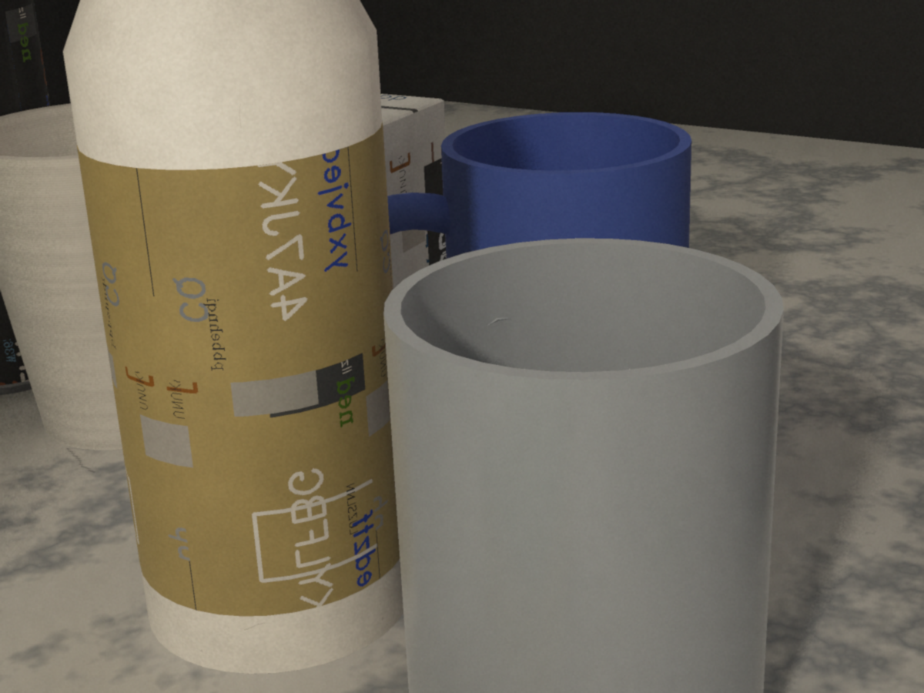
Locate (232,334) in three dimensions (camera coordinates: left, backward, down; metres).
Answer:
(0.046, -0.272, -0.002)

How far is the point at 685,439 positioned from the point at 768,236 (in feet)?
1.213

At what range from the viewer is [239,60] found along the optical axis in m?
0.253

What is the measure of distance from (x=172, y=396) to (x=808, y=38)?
514mm

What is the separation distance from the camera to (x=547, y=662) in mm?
233

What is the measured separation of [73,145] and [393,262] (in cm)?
11.9

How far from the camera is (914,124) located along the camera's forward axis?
0.690m

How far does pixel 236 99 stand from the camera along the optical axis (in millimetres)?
255

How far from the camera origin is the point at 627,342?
28.0 centimetres

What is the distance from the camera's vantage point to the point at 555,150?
0.396m

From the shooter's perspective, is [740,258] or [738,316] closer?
[738,316]

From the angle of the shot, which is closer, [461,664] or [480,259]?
[461,664]

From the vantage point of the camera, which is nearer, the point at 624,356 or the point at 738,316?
the point at 738,316

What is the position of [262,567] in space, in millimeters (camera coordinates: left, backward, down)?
(43, -293, 47)

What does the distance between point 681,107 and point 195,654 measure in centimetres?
52.4

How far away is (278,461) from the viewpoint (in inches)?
11.19

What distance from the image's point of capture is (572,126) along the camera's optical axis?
39.3cm
